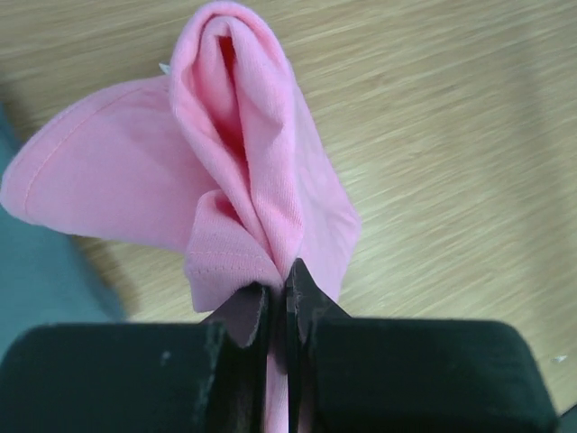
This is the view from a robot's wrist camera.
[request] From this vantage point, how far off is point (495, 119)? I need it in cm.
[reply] Its depth is about 39.0 centimetres.
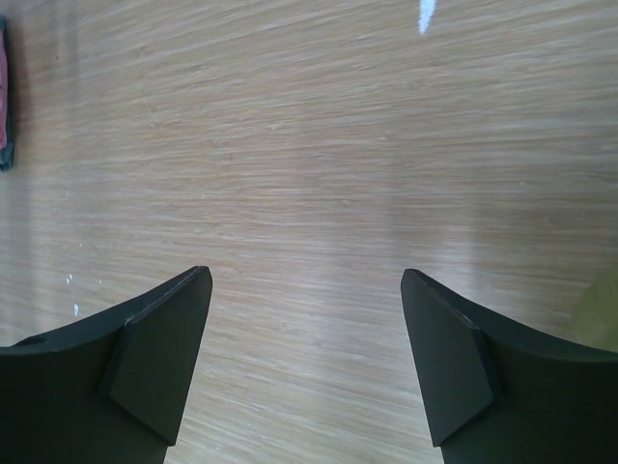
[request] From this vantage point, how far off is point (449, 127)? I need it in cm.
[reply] Its depth is about 27.1 centimetres.
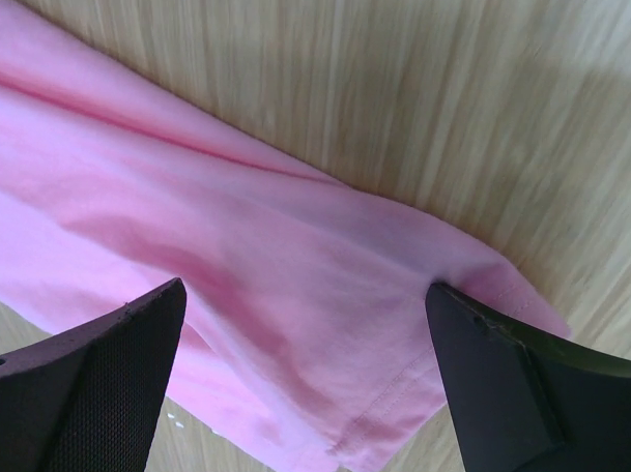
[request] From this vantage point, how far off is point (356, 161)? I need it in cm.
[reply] Its depth is about 13.5 centimetres.
